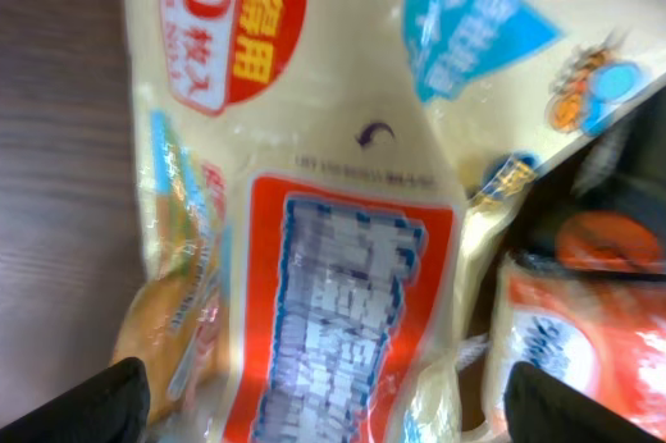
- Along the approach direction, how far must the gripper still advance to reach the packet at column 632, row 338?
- 1.5 centimeters.
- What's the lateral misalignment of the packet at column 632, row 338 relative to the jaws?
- 8.0 centimeters right.
